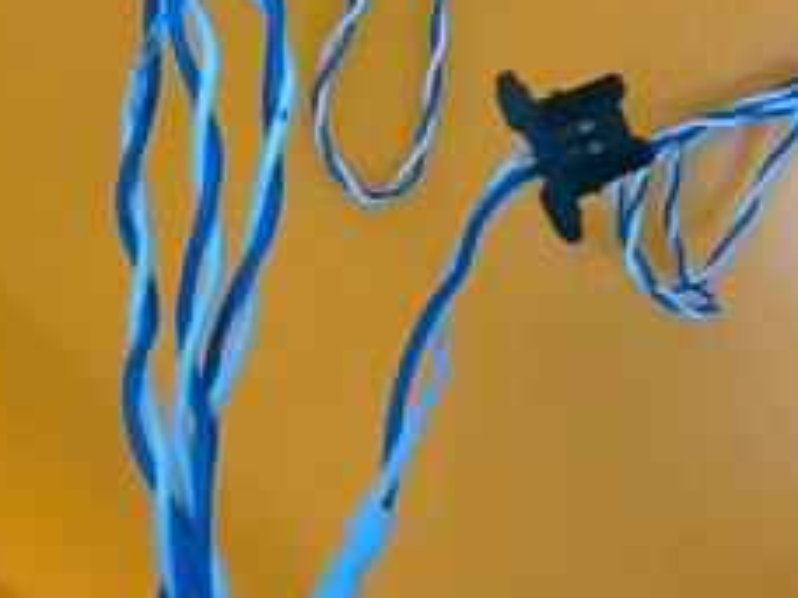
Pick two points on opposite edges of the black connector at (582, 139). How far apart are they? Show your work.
Actual size ≈ 1.7 cm
Opposite edges: (533, 161), (627, 121)
Size in the image = sqrt((627 - 533)^2 + (161 - 121)^2) = 102 px
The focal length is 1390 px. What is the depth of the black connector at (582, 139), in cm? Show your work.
Distance from the camera = focal length * actual size / size in the image = 1390 * 1.7 / 102 = 23.2 cm
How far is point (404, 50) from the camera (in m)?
0.23
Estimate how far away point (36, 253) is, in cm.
24.8
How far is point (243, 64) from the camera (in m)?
0.24
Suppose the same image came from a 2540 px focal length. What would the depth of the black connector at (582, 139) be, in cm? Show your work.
Distance from the camera = focal length * actual size / size in the image = 2540 * 1.7 / 102 = 42.3 cm
